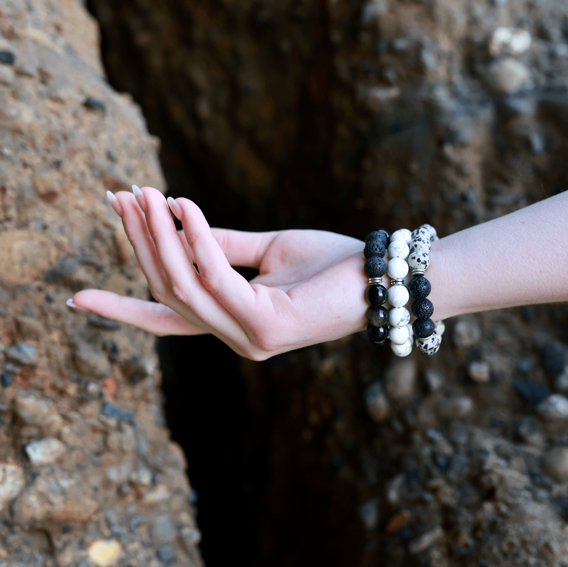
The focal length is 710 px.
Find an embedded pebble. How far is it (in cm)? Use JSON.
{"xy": [45, 450], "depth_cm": 40.9}
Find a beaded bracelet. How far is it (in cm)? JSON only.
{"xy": [423, 291], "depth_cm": 36.1}
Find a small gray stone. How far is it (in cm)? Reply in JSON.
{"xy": [425, 540], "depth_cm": 46.8}
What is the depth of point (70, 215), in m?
0.456
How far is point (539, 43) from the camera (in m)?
0.573
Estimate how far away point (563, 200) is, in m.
0.358
